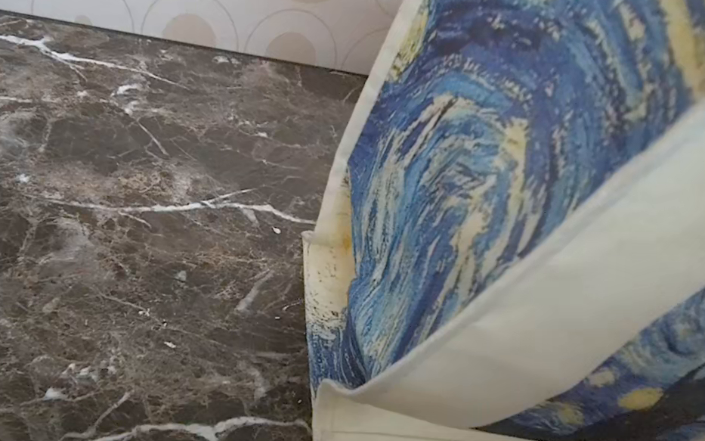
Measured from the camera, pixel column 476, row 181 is 7.7 inches away.
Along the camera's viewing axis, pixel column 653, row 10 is 5.7 inches out.
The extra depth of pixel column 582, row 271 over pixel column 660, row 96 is 1.1 inches.
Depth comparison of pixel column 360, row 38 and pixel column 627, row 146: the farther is pixel column 360, row 38.
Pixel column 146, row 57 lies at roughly 18.4 inches from the camera.
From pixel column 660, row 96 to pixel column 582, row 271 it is 2.0 inches.
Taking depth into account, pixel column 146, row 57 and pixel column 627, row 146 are 17.2 inches apart.
